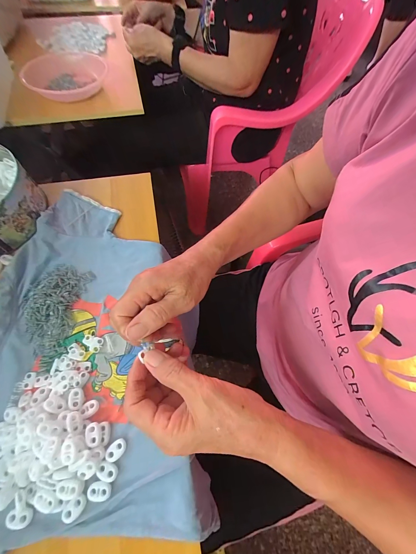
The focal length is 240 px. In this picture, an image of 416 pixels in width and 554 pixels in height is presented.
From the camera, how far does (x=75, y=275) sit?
350 millimetres

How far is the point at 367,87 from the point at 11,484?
0.51 m

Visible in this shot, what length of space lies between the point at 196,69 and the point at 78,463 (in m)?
0.81

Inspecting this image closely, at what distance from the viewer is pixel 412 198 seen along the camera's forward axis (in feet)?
0.51

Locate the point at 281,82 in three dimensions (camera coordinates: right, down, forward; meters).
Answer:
(0.197, -0.518, 0.639)

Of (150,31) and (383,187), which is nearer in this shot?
(383,187)

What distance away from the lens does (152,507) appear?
235 millimetres

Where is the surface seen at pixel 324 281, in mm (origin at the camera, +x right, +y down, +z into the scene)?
(116, 5, 240)

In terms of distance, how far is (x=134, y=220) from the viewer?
1.775 feet

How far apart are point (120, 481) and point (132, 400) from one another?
0.12 m

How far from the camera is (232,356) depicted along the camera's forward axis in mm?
497

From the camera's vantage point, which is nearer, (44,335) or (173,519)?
(173,519)

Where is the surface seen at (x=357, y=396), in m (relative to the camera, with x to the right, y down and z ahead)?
(0.122, 0.097, 0.195)

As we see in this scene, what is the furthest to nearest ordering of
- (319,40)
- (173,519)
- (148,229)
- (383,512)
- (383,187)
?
(319,40) > (148,229) > (173,519) > (383,512) > (383,187)

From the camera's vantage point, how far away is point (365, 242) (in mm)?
179

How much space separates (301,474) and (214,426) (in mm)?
79

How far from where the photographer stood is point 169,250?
620 mm

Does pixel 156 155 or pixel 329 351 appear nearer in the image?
pixel 329 351

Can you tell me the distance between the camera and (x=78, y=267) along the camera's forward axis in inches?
14.10

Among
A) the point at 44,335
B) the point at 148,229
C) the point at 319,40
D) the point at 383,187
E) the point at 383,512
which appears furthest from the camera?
the point at 319,40

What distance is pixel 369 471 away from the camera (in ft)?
0.67

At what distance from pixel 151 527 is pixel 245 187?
1.20m
